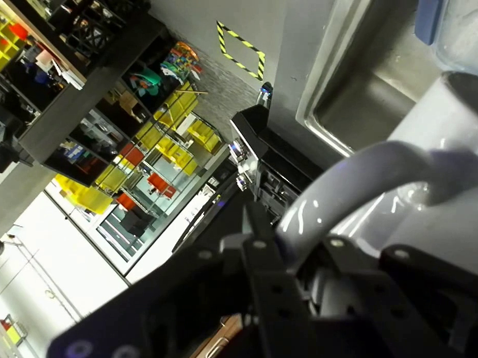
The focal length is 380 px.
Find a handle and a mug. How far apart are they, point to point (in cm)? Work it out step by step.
Handle: at (391, 165), depth ~ 11.1 cm
Mug: at (434, 192), depth ~ 12.2 cm
Gap across the image ~ 2.1 cm
Depth gap = 12.2 - 11.1 = 1.1 cm
Distance = sqrt(gap across the image**2 + depth gap**2) = sqrt(2.1**2 + 1.1**2) = 2.4 cm
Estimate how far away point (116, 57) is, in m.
3.649
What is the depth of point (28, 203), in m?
4.478
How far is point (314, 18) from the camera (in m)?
0.461
